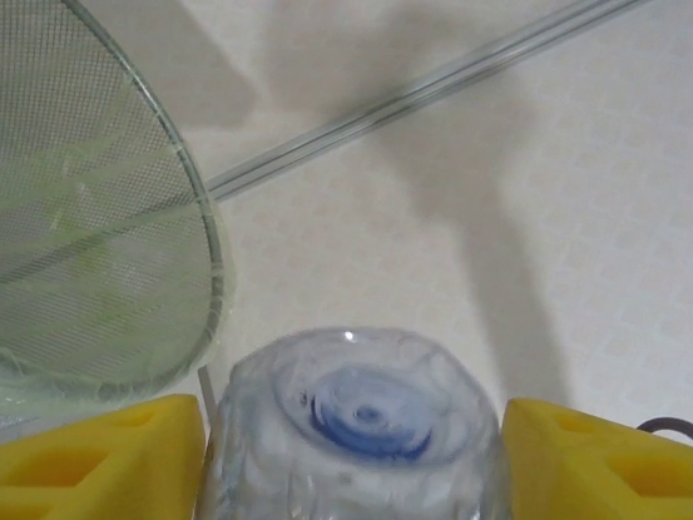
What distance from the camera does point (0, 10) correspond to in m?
0.294

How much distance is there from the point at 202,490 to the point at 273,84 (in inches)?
27.11

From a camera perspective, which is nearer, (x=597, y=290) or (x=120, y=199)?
(x=120, y=199)

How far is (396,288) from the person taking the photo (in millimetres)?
774

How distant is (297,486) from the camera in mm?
73

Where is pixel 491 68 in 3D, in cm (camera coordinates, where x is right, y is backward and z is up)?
(23.5, -79.4, 31.0)

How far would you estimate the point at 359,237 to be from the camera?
0.812 metres

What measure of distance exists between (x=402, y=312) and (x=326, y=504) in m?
0.698

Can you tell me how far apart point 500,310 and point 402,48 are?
409mm

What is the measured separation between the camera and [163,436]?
76mm

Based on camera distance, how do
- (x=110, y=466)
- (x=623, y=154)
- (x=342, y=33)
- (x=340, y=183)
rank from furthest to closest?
1. (x=340, y=183)
2. (x=623, y=154)
3. (x=342, y=33)
4. (x=110, y=466)

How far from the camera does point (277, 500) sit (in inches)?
2.89

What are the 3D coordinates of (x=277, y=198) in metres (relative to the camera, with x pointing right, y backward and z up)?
(-0.122, -0.875, 0.109)

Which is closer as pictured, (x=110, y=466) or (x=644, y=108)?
(x=110, y=466)

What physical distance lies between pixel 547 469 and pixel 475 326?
0.677 metres

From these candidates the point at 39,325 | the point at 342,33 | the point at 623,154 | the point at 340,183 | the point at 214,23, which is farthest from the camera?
the point at 340,183

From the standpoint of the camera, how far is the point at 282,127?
0.810 metres

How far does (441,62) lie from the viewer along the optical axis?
2.558 feet

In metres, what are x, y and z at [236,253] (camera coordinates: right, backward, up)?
(-0.197, -0.877, 0.011)

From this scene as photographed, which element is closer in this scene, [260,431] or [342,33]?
[260,431]

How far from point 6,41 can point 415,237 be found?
1.908 ft

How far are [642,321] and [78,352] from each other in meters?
0.675

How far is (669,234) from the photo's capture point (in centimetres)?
67.6
